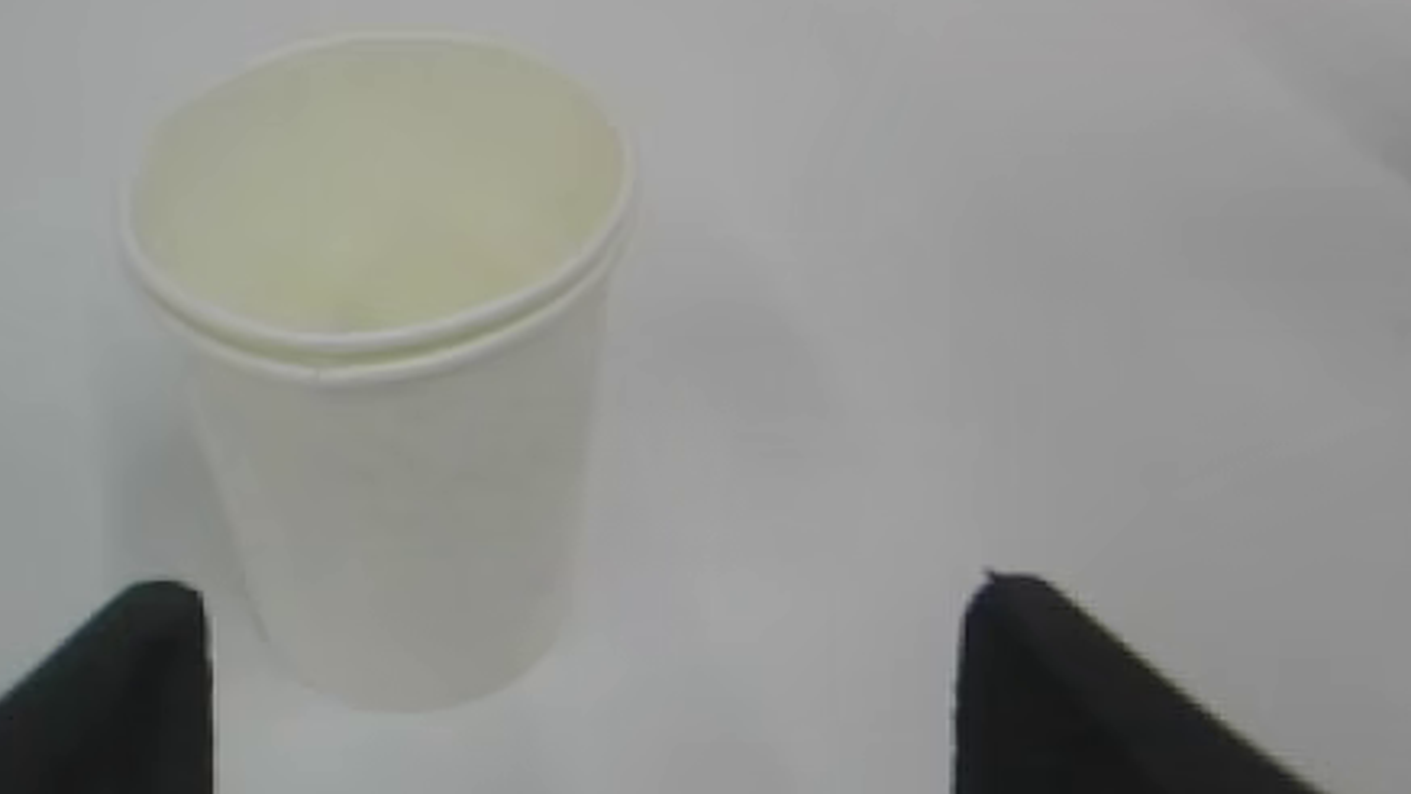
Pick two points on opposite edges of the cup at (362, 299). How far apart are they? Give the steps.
Physical span ≈ 10.2 cm
Edge pixels: (298, 672), (409, 33)
Span in the image = √((409 - 298)² + (672 - 33)²) = 649 px
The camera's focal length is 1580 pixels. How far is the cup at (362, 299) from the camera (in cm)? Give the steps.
Depth = focal length · physical span / span in the image = 1580 · 10.2 / 649 = 24.8 cm
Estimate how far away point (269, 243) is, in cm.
23.8
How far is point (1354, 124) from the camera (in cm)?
37.9
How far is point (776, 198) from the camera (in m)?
0.359
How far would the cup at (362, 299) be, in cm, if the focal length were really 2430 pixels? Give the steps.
Depth = focal length · physical span / span in the image = 2430 · 10.2 / 649 = 38.2 cm
